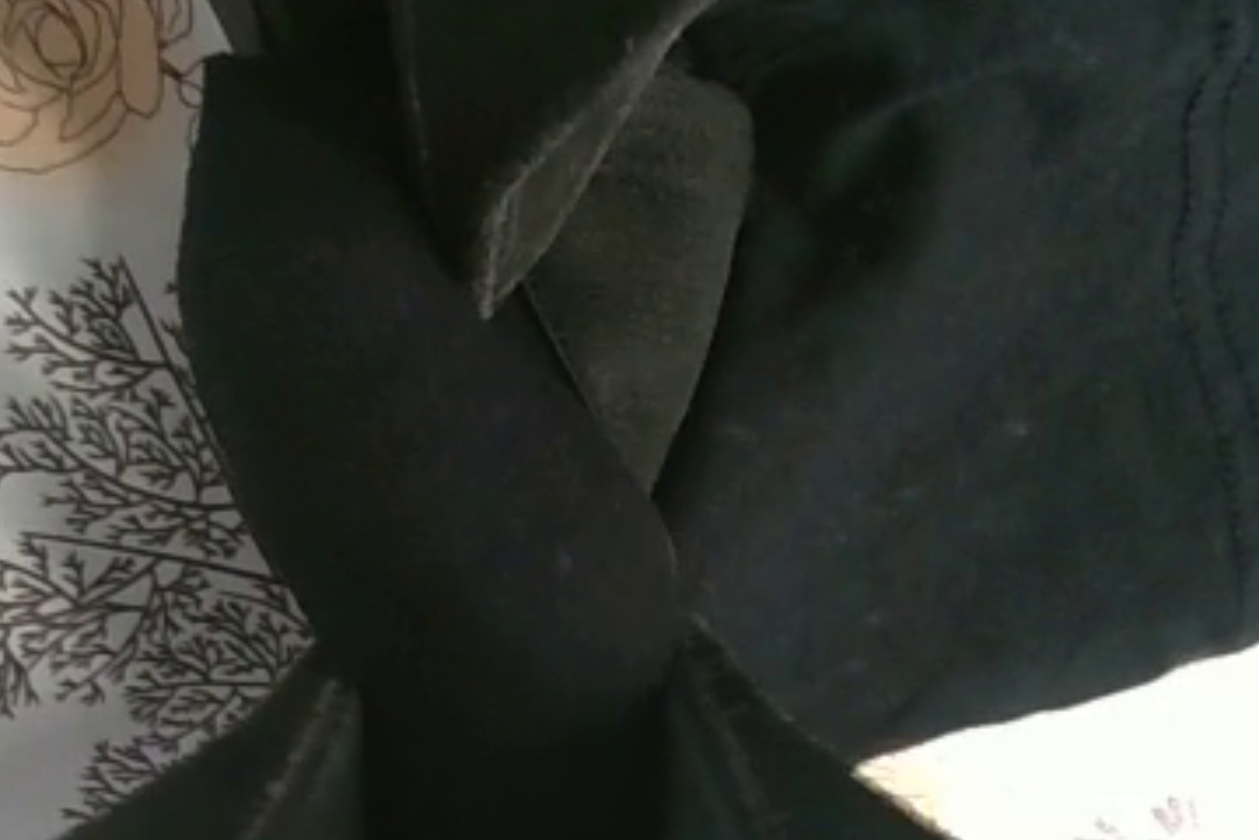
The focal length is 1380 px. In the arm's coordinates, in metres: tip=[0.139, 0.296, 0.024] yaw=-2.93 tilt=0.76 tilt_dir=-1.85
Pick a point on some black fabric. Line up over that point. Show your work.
Black fabric: at (1008, 460)
Going straight down, the gripper lands at: (520, 650)
Gap right in the picture ≈ 0.061 m
Gap up in the picture ≈ 0.018 m
Picture right, in the arm's axes = (cos(yaw), sin(yaw)) = (cos(-2.93), sin(-2.93)) = (-0.978, -0.210)
Picture up, in the arm's axes = (-sin(yaw), cos(yaw)) = (0.210, -0.978)
Move = gap right × picture right + gap up × picture up = 0.061 × (-0.978, -0.210) + 0.018 × (0.210, -0.978) = (-0.056, -0.030) m
New position = tip + move = (0.139, 0.296) + (-0.056, -0.030) = (0.083, 0.266) m
Distance to move = √((-0.056)² + (-0.030)²) = 0.064 m
Lined up to begin with (within 0.02 m)? 0.064 ≥ 0.02, so no
